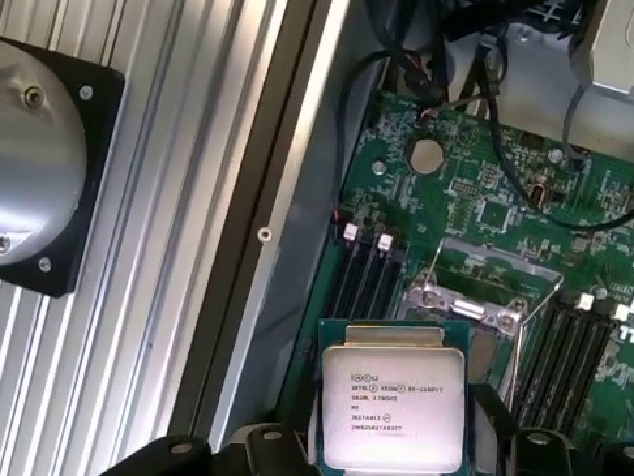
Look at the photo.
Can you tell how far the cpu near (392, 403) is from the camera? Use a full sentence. The cpu near (392, 403) has a depth from the camera of 14.3 centimetres.
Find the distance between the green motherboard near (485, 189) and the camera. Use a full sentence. The green motherboard near (485, 189) is at a depth of 29.5 centimetres.
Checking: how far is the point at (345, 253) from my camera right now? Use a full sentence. As far as I can tell, the point at (345, 253) is 30.9 centimetres from the camera.
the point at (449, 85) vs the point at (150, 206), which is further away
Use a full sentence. Of the pair the point at (449, 85) and the point at (150, 206), the one farther out is the point at (150, 206).
